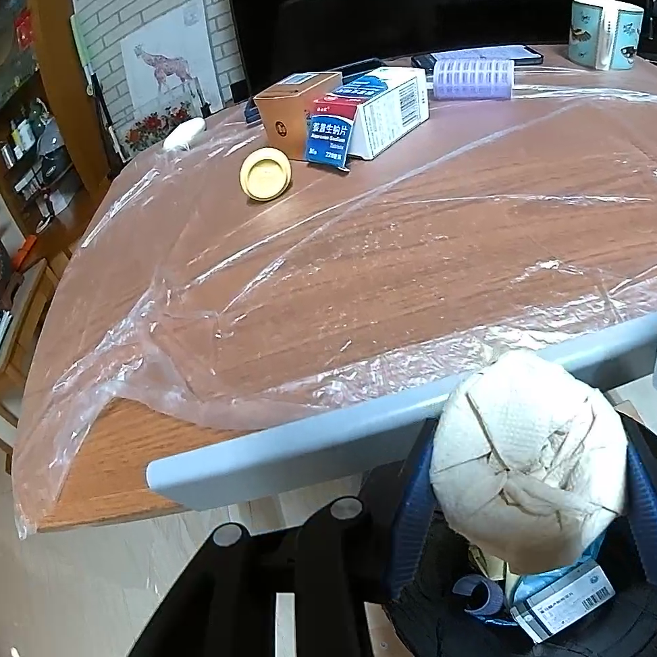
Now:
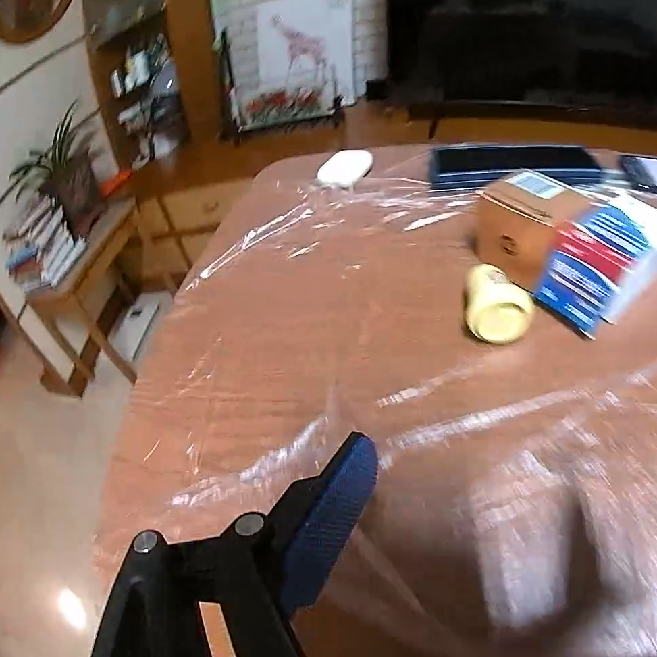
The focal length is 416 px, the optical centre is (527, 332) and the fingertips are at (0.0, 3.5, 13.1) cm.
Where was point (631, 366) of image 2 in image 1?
[383, 182]
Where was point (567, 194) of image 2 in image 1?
[321, 75]
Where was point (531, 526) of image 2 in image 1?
[277, 308]
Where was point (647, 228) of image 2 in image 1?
[391, 79]
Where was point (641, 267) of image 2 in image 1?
[378, 103]
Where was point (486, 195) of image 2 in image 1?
[260, 97]
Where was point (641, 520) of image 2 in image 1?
[375, 283]
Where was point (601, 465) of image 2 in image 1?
[341, 252]
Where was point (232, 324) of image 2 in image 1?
[100, 269]
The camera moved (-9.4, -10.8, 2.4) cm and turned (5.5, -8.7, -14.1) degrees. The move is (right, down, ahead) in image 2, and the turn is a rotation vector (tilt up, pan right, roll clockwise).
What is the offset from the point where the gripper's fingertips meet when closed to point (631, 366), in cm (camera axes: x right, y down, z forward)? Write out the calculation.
Same point in image 1: (383, 182)
Lens distortion: too large to triangulate
Depth ≈ 24.1 cm
Right of the camera ≈ 6.2 cm
Down from the camera ≈ 2.0 cm
Offset = (right, down, depth) - fingertips = (6.2, 2.0, 24.1) - (0.0, 3.5, 13.1) = (6.2, -1.5, 11.0) cm
Between the fingers? no
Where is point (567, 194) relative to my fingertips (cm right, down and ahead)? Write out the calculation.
Same point in image 1: (321, 75)
Lens distortion: too large to triangulate
Depth ≈ 25.3 cm
Right of the camera ≈ 2.5 cm
Down from the camera ≈ -8.8 cm
Offset = (right, down, depth) - fingertips = (2.5, -8.8, 25.3) - (0.0, 3.5, 13.1) = (2.5, -12.3, 12.2) cm
Between the fingers? no
